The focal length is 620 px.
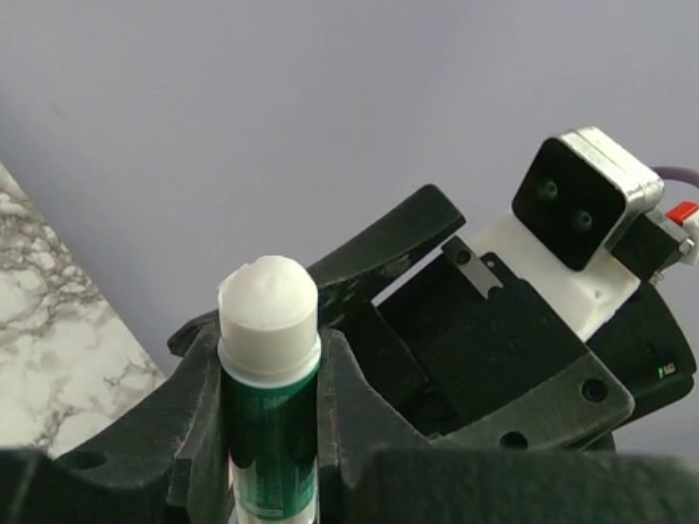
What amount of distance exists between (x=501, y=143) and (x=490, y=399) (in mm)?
473

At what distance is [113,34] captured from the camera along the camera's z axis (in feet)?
2.15

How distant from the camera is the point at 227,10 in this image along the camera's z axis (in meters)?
0.63

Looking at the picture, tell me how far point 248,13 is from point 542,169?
479mm

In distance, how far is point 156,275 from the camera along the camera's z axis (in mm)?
741

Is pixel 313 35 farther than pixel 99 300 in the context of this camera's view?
No

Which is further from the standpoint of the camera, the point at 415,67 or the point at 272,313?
the point at 415,67

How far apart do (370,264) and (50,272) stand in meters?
0.54

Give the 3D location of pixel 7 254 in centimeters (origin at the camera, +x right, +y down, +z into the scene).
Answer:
(-34.9, -0.7, 61.0)

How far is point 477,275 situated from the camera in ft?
0.80

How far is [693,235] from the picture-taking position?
0.23 metres

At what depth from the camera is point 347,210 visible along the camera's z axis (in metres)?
0.69

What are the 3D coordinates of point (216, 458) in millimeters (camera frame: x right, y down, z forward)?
(-16, 23, 73)

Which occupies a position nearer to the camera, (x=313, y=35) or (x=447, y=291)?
(x=447, y=291)

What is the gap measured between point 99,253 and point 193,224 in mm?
131

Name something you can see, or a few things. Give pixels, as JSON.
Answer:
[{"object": "green glue stick", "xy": [267, 415]}]

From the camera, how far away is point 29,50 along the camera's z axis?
67.0cm

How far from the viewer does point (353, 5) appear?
61.9 cm
